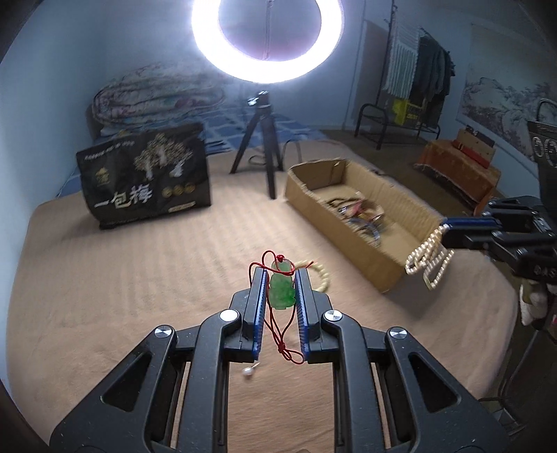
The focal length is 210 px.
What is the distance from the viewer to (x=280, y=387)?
0.165 metres

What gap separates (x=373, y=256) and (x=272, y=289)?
181 mm

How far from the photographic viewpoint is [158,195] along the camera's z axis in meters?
0.317

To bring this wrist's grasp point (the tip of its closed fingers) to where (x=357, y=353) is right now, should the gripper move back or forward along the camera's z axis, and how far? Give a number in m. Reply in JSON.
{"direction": "back", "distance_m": 0.073}

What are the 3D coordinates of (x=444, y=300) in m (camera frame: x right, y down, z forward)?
(0.262, 0.127, 0.248)

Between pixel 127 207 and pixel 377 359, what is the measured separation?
0.384 meters

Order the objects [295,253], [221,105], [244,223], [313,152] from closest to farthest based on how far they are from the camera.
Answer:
[295,253], [244,223], [313,152], [221,105]

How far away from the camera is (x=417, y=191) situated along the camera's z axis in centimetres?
122.5

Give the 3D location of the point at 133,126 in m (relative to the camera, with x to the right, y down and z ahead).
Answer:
(-0.710, -0.455, 0.792)

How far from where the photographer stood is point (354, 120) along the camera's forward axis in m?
2.101

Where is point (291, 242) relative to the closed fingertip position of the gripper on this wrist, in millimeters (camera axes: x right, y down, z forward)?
(19, -2, 193)

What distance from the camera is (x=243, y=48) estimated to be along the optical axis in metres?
0.268

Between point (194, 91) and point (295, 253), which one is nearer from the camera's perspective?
point (295, 253)

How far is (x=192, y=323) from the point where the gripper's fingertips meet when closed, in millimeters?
149

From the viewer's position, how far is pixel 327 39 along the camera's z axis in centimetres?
28.2

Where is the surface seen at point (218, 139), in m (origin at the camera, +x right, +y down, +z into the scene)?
(-0.209, -0.278, 0.683)

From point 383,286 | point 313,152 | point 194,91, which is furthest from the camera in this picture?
point 194,91

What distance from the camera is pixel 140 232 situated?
0.994 ft

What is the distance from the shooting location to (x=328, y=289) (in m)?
0.263

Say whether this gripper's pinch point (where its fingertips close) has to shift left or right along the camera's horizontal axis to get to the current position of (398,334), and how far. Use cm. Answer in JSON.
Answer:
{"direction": "right", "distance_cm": 4.5}

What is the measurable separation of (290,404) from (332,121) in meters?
2.272

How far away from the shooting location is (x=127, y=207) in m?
0.298

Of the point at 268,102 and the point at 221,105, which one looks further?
the point at 221,105

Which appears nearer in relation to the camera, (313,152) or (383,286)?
(383,286)

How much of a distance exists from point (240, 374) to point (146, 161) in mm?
322

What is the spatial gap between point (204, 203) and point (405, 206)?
37.1 cm

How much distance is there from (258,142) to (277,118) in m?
0.412
